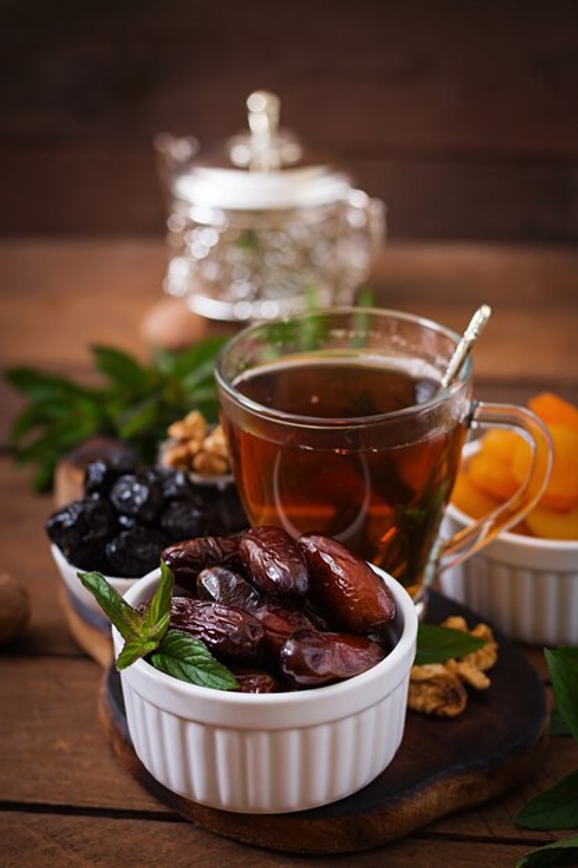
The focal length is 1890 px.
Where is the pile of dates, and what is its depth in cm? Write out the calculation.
Location: (280, 608)
Opposite edges: (164, 560), (391, 641)
Apparent span = sqrt((391 - 164)^2 + (641 - 560)^2) = 241 px
Actual span: about 7.5 cm
Depth = focal length * actual span / apparent span = 1890 * 7.5 / 241 = 58.8 cm
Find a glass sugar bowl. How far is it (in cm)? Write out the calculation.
Location: (264, 222)
Opposite edges: (161, 175), (369, 269)
Apparent span = sqrt((369 - 161)^2 + (269 - 175)^2) = 228 px
Actual span: about 12.1 cm
Depth = focal length * actual span / apparent span = 1890 * 12.1 / 228 = 100.3 cm
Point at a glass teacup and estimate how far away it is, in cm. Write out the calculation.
Location: (363, 436)
Opposite edges: (222, 352), (516, 522)
Apparent span = sqrt((516 - 222)^2 + (522 - 352)^2) = 340 px
Actual span: about 11.9 cm
Depth = focal length * actual span / apparent span = 1890 * 11.9 / 340 = 66.2 cm
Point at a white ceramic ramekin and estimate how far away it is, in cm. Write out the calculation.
Location: (270, 728)
Opposite edges: (132, 739), (404, 717)
Apparent span = sqrt((404 - 132)^2 + (739 - 717)^2) = 273 px
Actual span: about 8.3 cm
Depth = focal length * actual span / apparent span = 1890 * 8.3 / 273 = 57.5 cm
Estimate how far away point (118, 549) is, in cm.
65.5
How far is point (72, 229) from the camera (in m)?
1.34
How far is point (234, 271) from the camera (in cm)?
100.9
